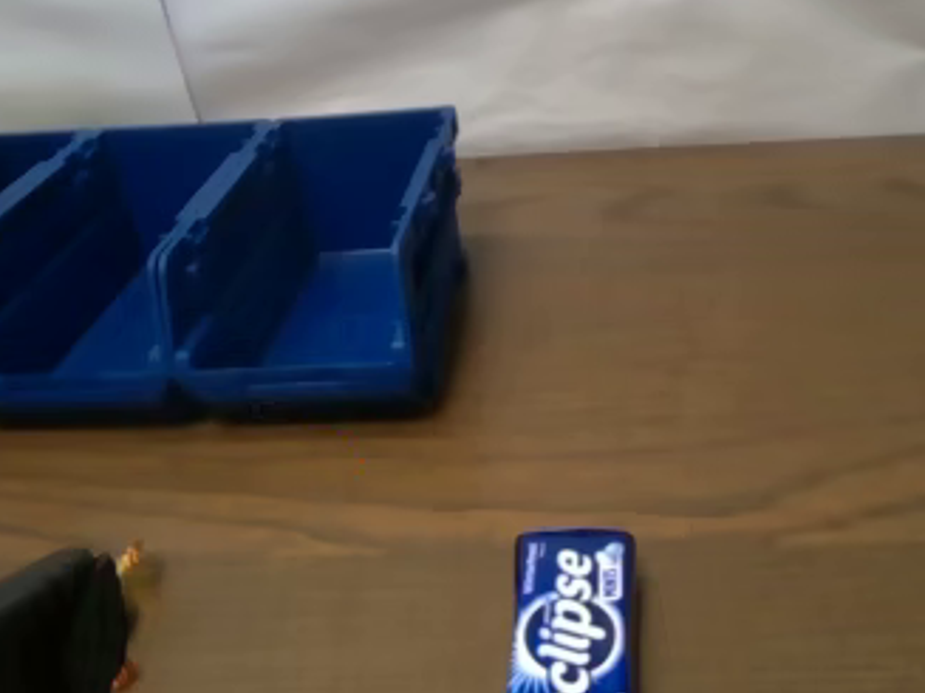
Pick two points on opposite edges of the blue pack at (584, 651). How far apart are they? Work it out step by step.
Physical span ≈ 3.2 cm
Endpoints: (513, 651), (632, 651)
Span in the image = 632 − 513 = 119 px
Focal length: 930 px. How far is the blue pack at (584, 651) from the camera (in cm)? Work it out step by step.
Distance = focal length × physical span / span in the image = 930 × 3.2 / 119 = 25.0 cm
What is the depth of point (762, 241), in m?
0.504
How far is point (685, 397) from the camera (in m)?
0.393
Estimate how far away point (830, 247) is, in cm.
49.2
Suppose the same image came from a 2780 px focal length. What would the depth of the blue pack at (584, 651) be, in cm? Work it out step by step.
Distance = focal length × physical span / span in the image = 2780 × 3.2 / 119 = 74.8 cm
